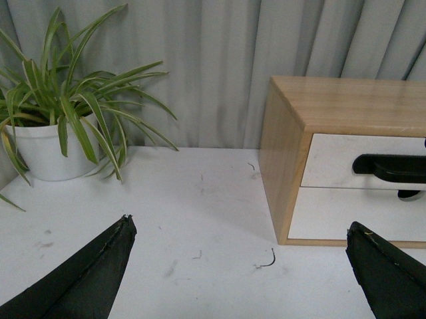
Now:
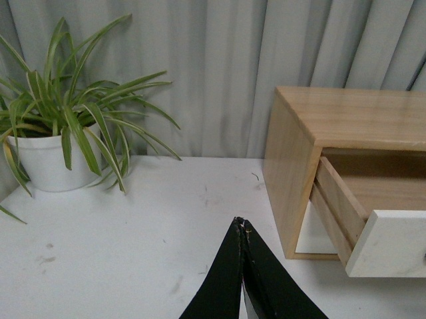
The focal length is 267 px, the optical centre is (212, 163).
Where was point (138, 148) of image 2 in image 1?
[135, 139]
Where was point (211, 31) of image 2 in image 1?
[206, 21]
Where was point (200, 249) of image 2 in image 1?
[195, 235]
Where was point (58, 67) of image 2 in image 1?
[54, 57]
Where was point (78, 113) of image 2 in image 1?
[75, 103]
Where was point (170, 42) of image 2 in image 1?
[165, 32]
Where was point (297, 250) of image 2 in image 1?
[289, 236]
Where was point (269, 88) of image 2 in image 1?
[264, 78]
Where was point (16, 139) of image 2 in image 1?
[14, 128]
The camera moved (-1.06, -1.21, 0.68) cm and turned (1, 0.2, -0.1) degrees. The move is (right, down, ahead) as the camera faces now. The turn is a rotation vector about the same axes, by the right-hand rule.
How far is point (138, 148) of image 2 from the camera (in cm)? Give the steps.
In image 1: (135, 139)
Lens distortion: small
Without the rotation = (135, 139) rotated by (-1, -0.2, 0.1) degrees = (134, 144)
Disparity in x = 134 − 138 = -4 px, too small to triangulate
Estimated depth ≈ 69.4 cm
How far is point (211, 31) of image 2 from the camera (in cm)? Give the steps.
In image 1: (206, 21)
Lens distortion: small
Without the rotation = (206, 21) rotated by (-1, -0.2, 0.1) degrees = (205, 27)
Disparity in x = 205 − 211 = -6 px, too small to triangulate
Estimated depth ≈ 53.1 cm
